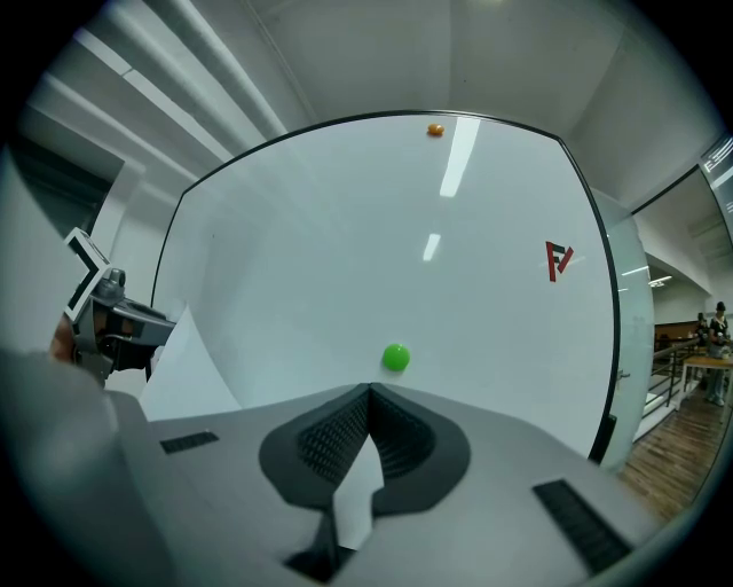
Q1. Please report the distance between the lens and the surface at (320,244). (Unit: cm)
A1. 23.4 centimeters from the camera.

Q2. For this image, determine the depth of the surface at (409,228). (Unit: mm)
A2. 212 millimeters, roughly.

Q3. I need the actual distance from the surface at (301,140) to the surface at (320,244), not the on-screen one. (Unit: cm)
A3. ~28.6 centimeters

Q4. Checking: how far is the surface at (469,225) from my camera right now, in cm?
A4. It's 19.7 centimeters away.

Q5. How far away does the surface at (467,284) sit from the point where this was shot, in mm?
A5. About 187 millimeters from the camera.

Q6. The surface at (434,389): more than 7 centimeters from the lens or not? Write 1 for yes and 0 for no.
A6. 1

